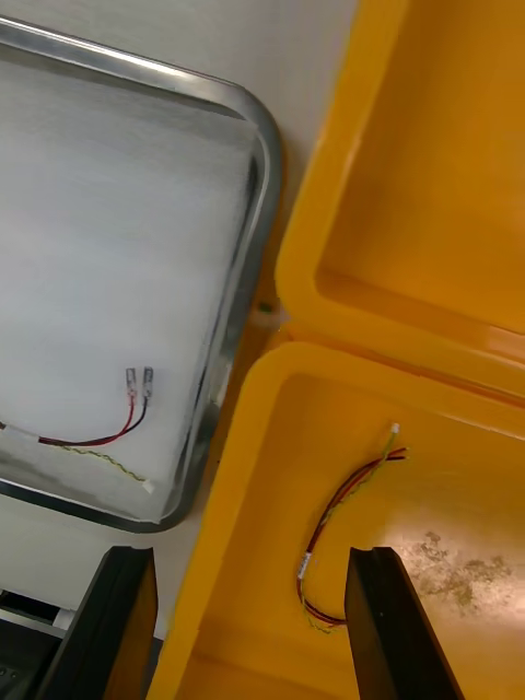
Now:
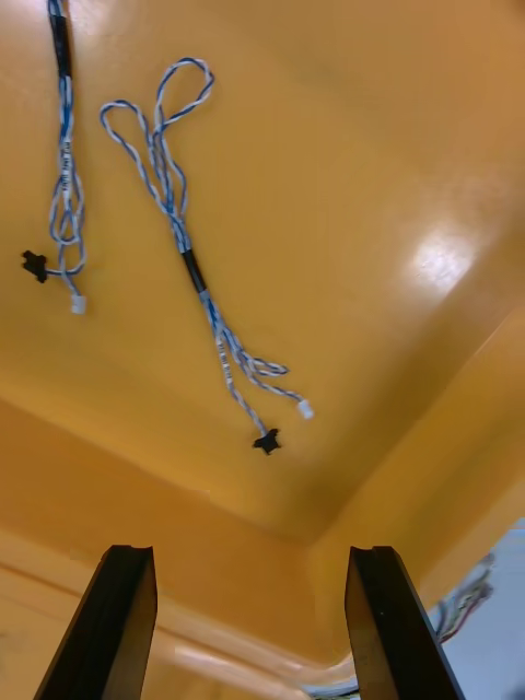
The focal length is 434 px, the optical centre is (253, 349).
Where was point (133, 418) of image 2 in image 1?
out of view
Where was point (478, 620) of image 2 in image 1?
out of view
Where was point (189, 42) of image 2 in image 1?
out of view
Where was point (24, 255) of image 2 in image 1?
out of view
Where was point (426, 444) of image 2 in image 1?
out of view
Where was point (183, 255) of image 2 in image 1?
out of view
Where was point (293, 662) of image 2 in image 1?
out of view
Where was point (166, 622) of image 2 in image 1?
out of view
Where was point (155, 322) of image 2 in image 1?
out of view
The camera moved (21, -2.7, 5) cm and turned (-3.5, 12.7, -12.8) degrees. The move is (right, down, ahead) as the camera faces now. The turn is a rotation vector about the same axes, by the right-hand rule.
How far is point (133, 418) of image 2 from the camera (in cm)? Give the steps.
In image 1: out of view, so can't triangulate
Depth ≈ 22.1 cm
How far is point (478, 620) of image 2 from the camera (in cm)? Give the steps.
In image 1: out of view, so can't triangulate
Depth ≈ 29.0 cm
